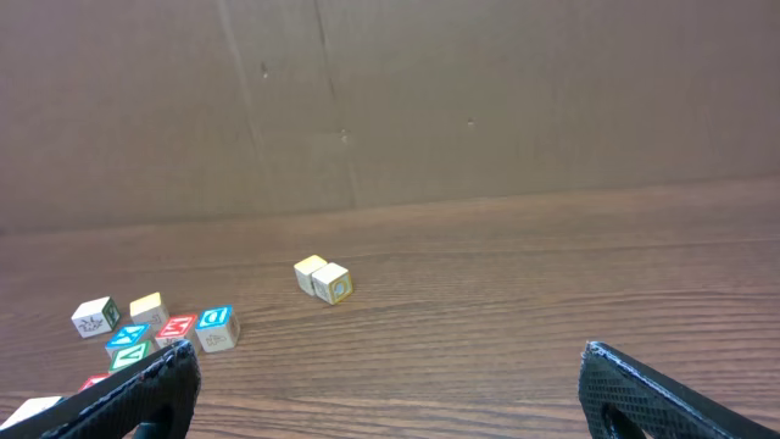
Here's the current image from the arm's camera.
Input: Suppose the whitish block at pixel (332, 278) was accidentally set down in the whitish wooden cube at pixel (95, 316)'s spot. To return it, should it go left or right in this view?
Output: Right
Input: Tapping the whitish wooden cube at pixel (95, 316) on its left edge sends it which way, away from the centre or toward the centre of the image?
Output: Toward the centre
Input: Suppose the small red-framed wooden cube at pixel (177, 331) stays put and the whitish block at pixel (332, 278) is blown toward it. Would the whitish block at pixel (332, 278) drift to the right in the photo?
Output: No
